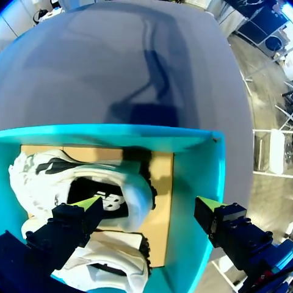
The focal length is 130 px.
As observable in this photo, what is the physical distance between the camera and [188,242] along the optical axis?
13.0 cm

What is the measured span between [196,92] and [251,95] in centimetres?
165.2

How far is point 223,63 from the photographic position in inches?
10.63

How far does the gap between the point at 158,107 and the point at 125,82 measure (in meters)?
0.09

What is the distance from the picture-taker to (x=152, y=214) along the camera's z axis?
0.22 m

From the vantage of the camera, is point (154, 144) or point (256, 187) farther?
point (256, 187)

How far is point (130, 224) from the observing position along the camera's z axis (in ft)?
0.33

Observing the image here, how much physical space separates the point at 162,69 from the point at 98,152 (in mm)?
221

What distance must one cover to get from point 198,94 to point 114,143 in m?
0.21

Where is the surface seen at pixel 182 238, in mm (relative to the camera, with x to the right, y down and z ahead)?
(52, 137, 151)

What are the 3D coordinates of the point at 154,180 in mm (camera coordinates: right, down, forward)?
(13, 60, 223)

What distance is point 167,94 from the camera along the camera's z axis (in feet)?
0.80

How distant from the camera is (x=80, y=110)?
22.7 cm

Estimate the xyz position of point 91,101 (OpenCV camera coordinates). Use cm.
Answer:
(-11.0, -9.0, 23.0)

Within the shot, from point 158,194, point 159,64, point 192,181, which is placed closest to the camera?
point 192,181

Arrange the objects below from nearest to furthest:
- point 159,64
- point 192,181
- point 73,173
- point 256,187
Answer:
1. point 73,173
2. point 192,181
3. point 159,64
4. point 256,187

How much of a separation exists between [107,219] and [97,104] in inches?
7.91

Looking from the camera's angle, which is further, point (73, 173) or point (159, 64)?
point (159, 64)

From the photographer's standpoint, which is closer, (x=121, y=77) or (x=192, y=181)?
(x=192, y=181)

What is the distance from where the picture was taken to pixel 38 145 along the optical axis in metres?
0.20

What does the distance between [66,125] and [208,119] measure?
25.8 centimetres

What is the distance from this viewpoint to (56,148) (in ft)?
0.68

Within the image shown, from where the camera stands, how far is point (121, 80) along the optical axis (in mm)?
238
